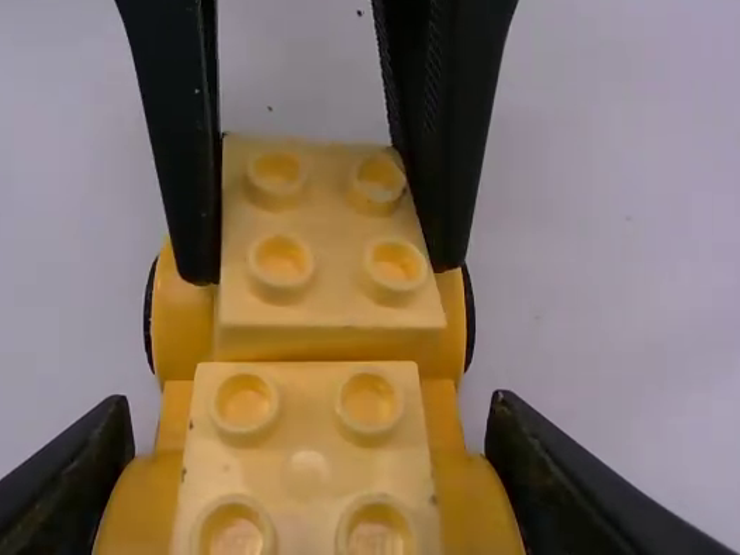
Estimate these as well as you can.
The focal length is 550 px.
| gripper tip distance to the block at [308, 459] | 0.027 m |
